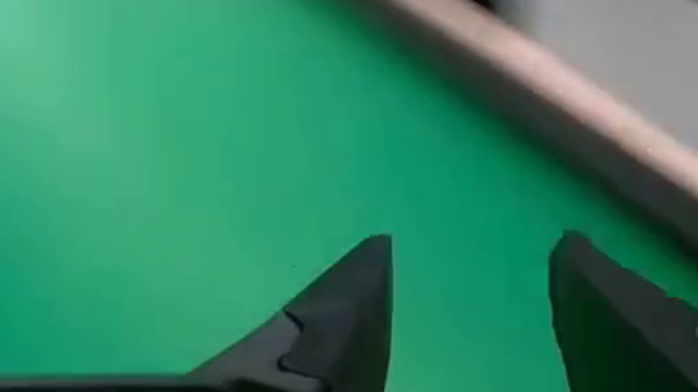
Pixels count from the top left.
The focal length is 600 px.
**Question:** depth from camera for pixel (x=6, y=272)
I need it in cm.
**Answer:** Approx. 25.8 centimeters

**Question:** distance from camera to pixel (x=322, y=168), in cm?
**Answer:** Approx. 26.7 centimeters

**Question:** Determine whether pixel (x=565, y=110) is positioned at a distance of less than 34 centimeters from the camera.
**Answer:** Yes

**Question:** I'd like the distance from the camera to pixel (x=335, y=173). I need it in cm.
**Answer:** Approx. 26.4 centimeters

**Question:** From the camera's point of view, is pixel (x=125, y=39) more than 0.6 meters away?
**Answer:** No

